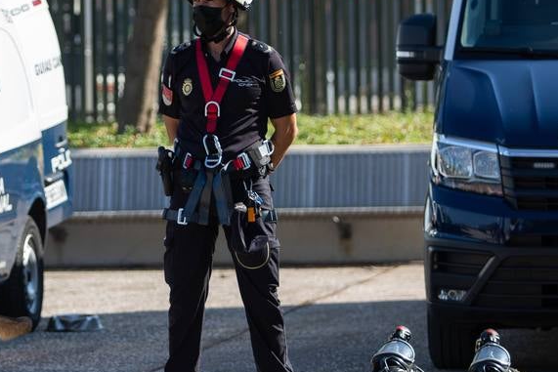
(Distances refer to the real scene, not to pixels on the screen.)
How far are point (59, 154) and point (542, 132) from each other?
7.21 meters

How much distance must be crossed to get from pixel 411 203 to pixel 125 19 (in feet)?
32.4

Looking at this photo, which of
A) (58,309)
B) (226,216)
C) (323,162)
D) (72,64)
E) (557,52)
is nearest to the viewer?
(226,216)

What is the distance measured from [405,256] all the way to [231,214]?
14.1 m

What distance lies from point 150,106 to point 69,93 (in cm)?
334

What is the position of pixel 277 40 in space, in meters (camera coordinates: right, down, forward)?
(-0.02, -1.53, 38.21)

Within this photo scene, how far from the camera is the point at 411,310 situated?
74.3 feet

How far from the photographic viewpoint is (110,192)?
93.7ft

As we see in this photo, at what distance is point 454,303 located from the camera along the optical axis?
17091 millimetres

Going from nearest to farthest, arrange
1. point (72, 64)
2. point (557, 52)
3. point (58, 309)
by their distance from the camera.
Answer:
point (557, 52) < point (58, 309) < point (72, 64)

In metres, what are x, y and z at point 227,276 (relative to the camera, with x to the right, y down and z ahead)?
(-0.39, 0.68, 27.30)

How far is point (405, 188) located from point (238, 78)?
14002 mm

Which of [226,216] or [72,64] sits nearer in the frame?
[226,216]

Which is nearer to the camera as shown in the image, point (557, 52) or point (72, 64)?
point (557, 52)

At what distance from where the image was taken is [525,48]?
1814 cm

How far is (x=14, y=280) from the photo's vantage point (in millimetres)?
21323

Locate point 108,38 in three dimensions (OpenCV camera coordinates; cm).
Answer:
(-178, -155, 3797)

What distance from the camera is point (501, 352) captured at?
15236mm

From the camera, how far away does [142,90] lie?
34528mm

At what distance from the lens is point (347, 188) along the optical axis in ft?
93.3

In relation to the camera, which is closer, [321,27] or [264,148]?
[264,148]

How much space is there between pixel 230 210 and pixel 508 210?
275 cm

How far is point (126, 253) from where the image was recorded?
28.4 metres
